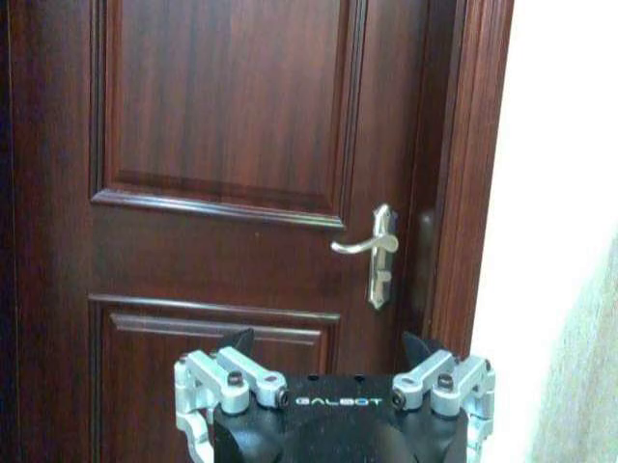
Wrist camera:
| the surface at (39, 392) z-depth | 55 cm. |
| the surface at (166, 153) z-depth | 53 cm. |
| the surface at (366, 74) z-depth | 55 cm. |
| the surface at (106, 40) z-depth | 51 cm. |
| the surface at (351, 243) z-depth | 57 cm. |
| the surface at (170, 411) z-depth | 58 cm. |
